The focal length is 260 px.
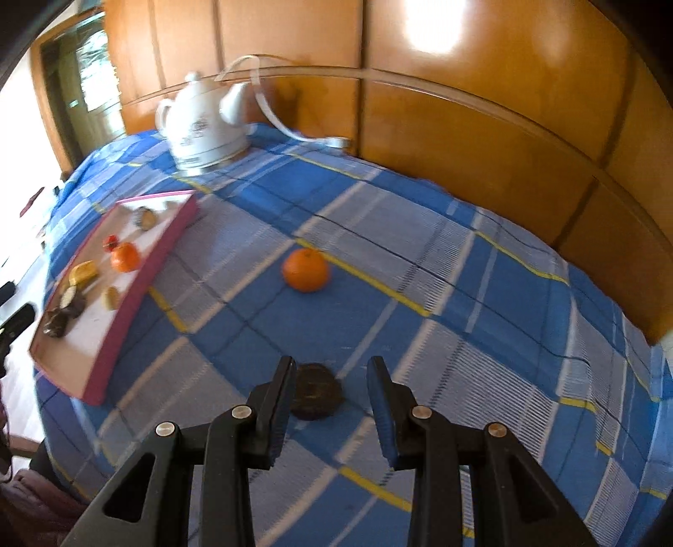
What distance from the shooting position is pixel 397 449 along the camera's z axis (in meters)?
0.067

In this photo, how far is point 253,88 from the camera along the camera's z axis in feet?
1.079

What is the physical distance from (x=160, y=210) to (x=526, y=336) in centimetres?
52.2

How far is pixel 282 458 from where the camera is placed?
16.2 cm

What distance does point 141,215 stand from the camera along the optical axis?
28.2 centimetres

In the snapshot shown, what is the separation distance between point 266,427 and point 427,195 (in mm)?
365

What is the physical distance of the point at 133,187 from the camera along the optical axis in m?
0.386

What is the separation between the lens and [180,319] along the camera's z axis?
0.742 ft

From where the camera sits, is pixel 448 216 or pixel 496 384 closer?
pixel 496 384

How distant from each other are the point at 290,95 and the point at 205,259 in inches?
15.04

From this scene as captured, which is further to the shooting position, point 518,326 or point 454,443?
point 518,326

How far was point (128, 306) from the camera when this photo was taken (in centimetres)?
20.9

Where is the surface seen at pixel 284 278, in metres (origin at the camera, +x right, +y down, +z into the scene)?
(-0.047, -0.016, 0.260)

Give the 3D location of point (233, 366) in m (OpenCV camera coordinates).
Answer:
(-0.083, 0.062, 0.204)

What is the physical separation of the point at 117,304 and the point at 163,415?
0.143 meters

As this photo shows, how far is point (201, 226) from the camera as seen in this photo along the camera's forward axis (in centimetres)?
30.4

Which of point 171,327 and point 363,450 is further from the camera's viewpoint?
point 171,327

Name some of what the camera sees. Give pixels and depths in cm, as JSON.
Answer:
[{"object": "dark round fruit", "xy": [316, 391], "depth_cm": 17.4}, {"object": "white electric kettle", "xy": [202, 126], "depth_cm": 32.4}, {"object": "pink-rimmed white tray", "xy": [139, 290], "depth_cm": 22.6}]
